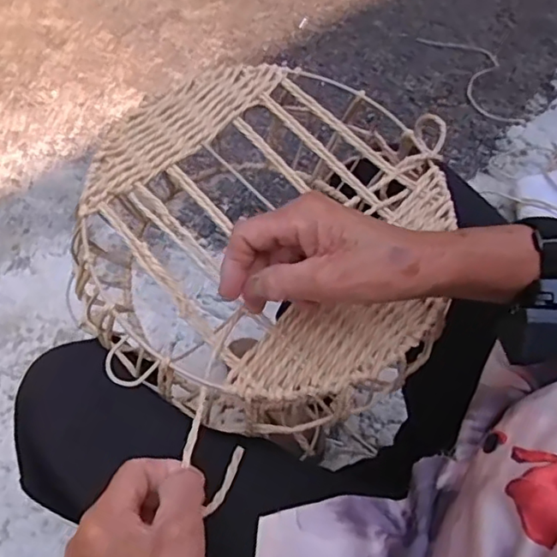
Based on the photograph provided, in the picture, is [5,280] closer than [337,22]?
Yes

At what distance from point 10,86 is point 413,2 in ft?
3.77

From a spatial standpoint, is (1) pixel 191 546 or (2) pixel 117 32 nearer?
(1) pixel 191 546

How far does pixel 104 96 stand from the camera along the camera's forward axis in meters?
1.44

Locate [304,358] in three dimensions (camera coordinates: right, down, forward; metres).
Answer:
(0.018, 0.055, 0.396)

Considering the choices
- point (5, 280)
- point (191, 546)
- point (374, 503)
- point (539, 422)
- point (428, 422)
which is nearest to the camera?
point (191, 546)

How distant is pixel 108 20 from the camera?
163.7 centimetres

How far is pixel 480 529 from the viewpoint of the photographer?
0.968ft

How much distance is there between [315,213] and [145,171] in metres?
0.18

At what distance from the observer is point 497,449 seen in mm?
325

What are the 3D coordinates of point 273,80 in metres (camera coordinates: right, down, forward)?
(-0.004, -0.171, 0.500)

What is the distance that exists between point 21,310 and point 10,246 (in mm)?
162

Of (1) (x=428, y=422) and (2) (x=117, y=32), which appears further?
(2) (x=117, y=32)

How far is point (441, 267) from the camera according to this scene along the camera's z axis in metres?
0.33

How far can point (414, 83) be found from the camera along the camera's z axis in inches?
56.43

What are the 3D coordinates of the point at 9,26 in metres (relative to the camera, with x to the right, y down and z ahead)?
(-0.766, -0.720, 1.646)

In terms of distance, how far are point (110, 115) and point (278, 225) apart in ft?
3.95

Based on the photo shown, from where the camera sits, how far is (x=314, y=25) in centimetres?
162.7

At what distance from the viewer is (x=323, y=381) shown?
0.39 meters

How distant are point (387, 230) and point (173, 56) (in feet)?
4.47

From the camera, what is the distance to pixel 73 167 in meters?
1.27

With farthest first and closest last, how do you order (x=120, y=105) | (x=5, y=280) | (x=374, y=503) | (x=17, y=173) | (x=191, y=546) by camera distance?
(x=120, y=105)
(x=17, y=173)
(x=5, y=280)
(x=374, y=503)
(x=191, y=546)

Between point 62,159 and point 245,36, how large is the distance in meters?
0.61
